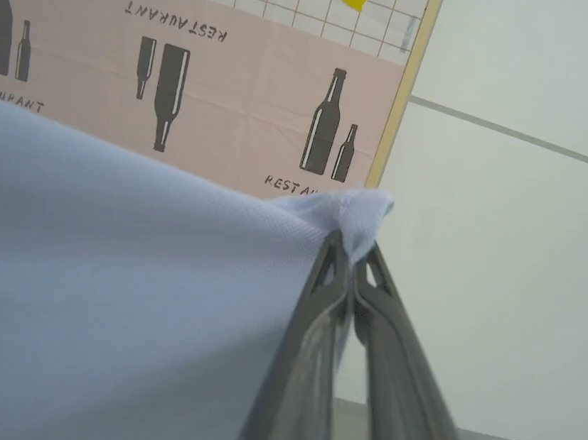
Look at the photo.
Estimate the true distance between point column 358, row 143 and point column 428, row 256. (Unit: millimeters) 336
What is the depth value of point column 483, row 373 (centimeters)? 85.8
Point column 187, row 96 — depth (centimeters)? 63.5
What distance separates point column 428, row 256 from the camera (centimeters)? 78.5
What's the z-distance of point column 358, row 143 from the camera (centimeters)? 62.8
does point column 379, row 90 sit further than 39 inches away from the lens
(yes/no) no
